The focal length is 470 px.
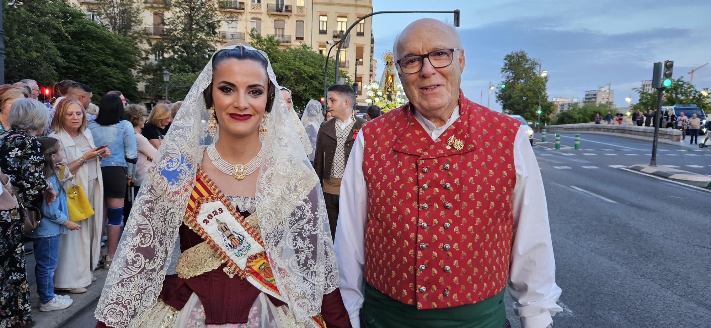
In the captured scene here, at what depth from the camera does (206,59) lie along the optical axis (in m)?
40.8

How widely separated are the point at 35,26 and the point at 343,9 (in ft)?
103

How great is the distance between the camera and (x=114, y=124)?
550cm

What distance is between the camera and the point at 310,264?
2.20 metres

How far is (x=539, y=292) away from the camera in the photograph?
1.95 metres

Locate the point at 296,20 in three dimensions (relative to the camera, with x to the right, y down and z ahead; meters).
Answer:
(-6.43, -15.58, 50.84)

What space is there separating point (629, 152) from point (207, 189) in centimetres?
2443

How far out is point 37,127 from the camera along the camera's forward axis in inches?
157

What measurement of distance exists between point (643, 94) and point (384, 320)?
54.2m

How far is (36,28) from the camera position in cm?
2667

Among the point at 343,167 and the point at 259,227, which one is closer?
the point at 259,227

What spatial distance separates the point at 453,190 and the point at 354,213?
1.63 feet

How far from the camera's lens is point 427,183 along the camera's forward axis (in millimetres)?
1875

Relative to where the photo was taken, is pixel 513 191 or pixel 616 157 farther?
pixel 616 157

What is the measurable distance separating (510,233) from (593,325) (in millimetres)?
2605

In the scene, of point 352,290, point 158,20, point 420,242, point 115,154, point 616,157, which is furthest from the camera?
point 158,20

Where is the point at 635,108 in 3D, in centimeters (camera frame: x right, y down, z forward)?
(3322, -657, 5562)

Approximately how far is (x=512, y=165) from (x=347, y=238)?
798mm

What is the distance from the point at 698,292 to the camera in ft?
15.6

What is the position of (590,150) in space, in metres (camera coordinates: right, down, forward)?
(11.72, -0.68, 23.34)

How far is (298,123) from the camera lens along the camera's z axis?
4988 millimetres

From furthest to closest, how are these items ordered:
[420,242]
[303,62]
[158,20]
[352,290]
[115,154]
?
[158,20]
[303,62]
[115,154]
[352,290]
[420,242]

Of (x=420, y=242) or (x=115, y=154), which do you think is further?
(x=115, y=154)
